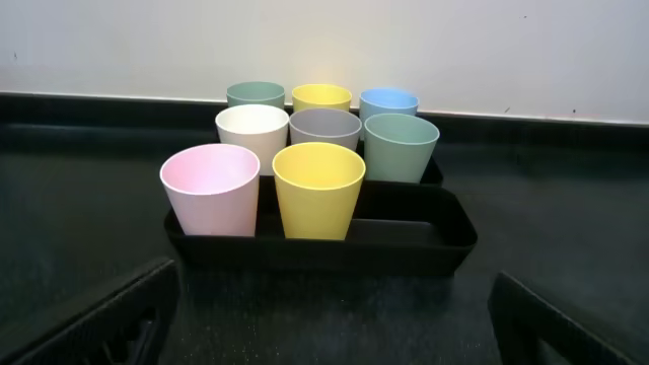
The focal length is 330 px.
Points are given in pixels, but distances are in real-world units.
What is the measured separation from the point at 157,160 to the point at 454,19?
0.447 meters

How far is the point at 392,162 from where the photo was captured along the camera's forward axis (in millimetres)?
343

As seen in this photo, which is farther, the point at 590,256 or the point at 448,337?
the point at 590,256

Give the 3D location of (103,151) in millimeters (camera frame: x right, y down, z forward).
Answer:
(-305, -45, 463)

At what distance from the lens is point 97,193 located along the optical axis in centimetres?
38.4

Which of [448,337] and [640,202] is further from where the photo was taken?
[640,202]

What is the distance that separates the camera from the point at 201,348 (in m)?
0.237

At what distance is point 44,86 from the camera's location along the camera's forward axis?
0.499 m

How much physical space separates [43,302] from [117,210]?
11.9cm

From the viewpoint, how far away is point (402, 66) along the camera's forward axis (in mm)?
473

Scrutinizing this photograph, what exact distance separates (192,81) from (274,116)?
0.629 feet

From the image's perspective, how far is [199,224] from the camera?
259 millimetres

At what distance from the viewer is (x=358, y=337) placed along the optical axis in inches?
10.01

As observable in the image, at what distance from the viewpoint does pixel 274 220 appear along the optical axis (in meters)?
0.346

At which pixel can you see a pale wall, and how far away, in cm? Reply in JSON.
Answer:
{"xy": [325, 41], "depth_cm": 45.9}

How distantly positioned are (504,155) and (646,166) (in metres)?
0.226

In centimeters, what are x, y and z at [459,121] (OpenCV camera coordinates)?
(22.0, -9.7, 51.0)

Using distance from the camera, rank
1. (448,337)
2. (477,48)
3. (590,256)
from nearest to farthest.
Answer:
(448,337) < (590,256) < (477,48)
